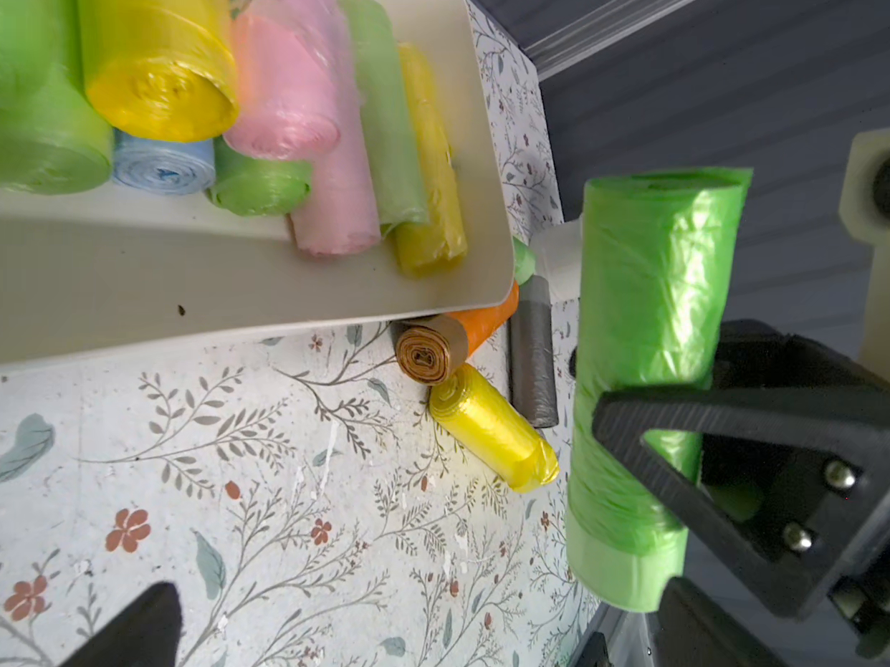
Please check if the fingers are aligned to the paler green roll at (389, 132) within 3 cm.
No
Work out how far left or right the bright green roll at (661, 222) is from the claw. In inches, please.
2.6 to the right
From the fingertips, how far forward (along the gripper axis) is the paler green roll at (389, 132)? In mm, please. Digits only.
264
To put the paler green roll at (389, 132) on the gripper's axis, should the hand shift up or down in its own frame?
up
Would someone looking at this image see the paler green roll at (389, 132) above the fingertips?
Yes
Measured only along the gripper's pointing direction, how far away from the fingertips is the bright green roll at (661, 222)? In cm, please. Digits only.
6.4
